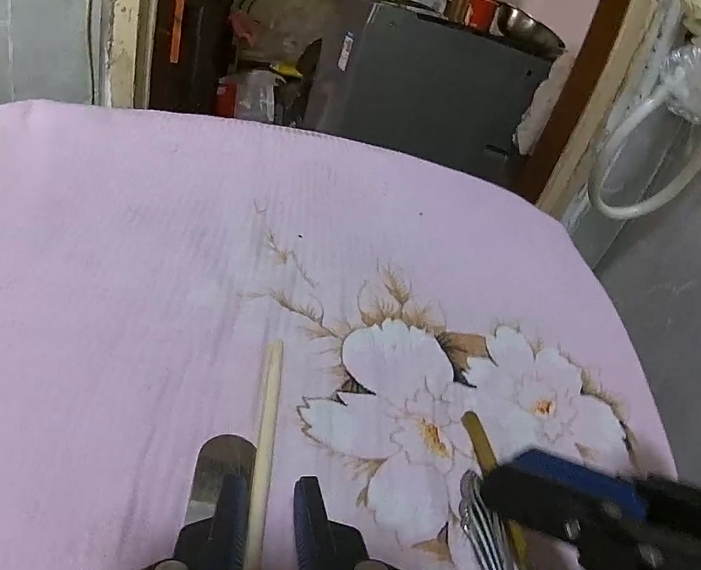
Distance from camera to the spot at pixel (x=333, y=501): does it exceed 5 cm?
Yes
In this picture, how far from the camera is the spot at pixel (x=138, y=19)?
47.1 cm
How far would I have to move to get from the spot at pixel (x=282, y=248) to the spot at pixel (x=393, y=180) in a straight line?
12.2 cm
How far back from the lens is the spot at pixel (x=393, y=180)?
29.9 cm
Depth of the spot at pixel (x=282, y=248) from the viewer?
21.1 cm
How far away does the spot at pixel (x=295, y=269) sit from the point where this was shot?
20.3 cm
